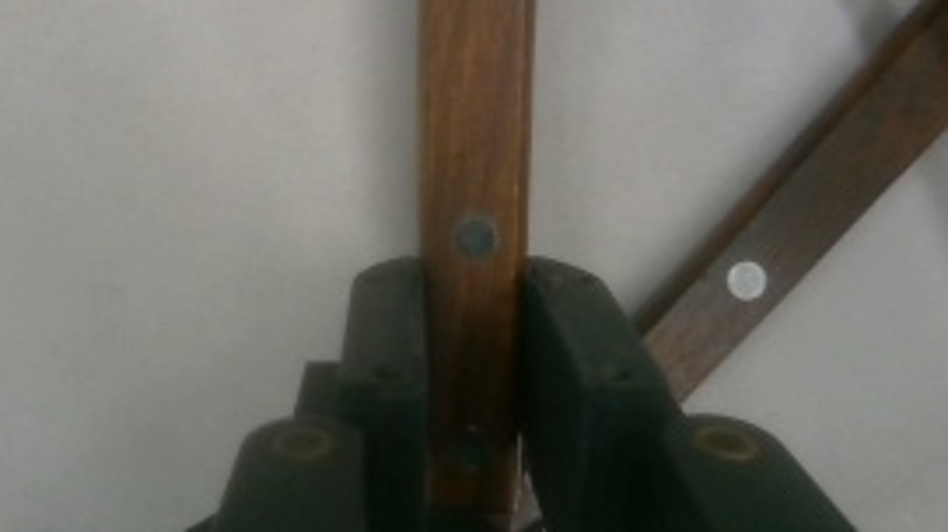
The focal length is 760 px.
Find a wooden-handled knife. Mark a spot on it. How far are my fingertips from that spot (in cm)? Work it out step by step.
Where the fingertips would meet: pixel (464, 314), depth ≈ 11.2 cm
Wooden-handled knife: pixel (477, 113), depth ≈ 8.6 cm
Forward = object depth - fingertip depth = 8.6 - 11.2 = -2.6 cm
Right of the fingertips ≈ -0.1 cm
Down from the fingertips ≈ -2.4 cm
Total distance = √(forward² + right² + down²) = √((-2.6)² + (-0.1)² + (-2.4)²) = 3.5 cm
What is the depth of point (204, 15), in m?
0.119
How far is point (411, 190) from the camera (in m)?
0.121
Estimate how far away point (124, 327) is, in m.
0.118
